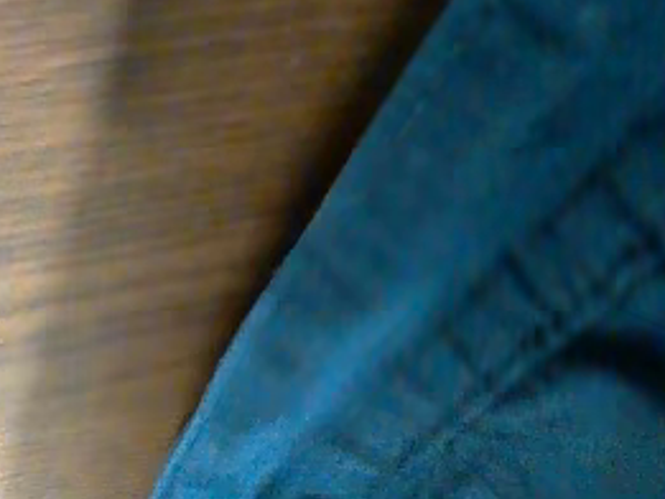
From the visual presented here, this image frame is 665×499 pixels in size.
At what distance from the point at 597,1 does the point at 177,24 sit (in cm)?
5.8

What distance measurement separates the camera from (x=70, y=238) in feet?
0.402

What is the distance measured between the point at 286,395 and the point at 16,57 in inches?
3.00

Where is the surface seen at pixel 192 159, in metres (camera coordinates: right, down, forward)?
(-0.021, -0.013, 0.120)

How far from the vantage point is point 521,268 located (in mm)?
140

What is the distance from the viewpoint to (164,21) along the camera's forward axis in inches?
4.17

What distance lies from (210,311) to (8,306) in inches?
1.29

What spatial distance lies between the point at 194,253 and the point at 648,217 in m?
0.073

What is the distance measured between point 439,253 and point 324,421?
0.135ft

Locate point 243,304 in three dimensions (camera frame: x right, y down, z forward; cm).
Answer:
(-1.6, 1.0, 14.2)

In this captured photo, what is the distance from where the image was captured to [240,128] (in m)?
0.120

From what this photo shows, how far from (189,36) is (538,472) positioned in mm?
107

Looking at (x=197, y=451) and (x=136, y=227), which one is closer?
(x=136, y=227)

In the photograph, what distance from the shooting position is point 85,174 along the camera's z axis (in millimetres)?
116

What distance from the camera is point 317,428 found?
6.14 inches

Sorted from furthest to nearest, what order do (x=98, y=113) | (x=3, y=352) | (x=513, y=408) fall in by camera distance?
1. (x=513, y=408)
2. (x=3, y=352)
3. (x=98, y=113)

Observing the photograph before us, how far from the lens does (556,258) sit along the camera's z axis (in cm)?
13.9

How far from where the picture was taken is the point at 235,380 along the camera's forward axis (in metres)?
0.147

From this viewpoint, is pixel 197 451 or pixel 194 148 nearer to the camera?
pixel 194 148

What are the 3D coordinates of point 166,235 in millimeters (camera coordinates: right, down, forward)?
(-26, -2, 128)

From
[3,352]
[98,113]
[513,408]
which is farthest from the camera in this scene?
[513,408]

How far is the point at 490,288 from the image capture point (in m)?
0.142
